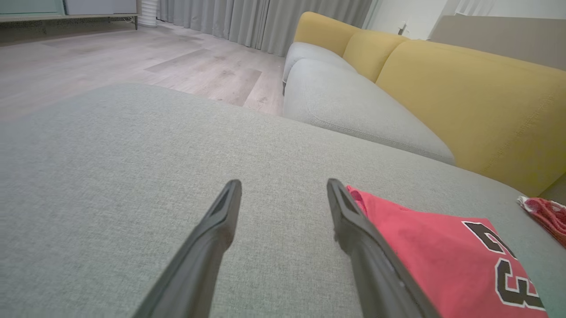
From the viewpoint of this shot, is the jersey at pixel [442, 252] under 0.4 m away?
Yes
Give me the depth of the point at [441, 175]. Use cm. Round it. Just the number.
42
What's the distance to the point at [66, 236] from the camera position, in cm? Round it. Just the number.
16
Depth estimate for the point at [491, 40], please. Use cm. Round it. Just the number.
105
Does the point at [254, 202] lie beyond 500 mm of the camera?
No
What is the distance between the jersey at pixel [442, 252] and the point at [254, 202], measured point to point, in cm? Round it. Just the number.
18
